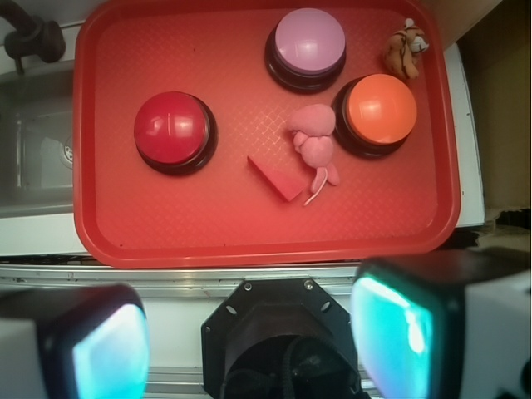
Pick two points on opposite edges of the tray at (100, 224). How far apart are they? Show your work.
Actual size ≈ 41.1 cm
Edge pixels: (73, 134), (452, 134)
Size in the image = 452 - 73 = 379 px
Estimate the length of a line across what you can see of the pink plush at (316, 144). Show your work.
Actual size ≈ 8.1 cm
Edge pixels: (307, 105), (325, 183)
Size in the image = sqrt((325 - 307)^2 + (183 - 105)^2) = 80 px
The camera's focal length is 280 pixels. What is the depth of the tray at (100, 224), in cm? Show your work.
Distance = focal length * actual size / size in the image = 280 * 41.1 / 379 = 30.4 cm
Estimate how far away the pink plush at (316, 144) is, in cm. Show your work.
Distance = focal length * actual size / size in the image = 280 * 8.1 / 80 = 28.4 cm
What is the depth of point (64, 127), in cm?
29.8
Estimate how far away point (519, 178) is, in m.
0.264
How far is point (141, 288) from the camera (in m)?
0.287
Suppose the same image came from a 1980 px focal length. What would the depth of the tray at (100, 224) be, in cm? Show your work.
Distance = focal length * actual size / size in the image = 1980 * 41.1 / 379 = 214.7 cm
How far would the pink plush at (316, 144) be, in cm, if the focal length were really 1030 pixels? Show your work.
Distance = focal length * actual size / size in the image = 1030 * 8.1 / 80 = 104.3 cm
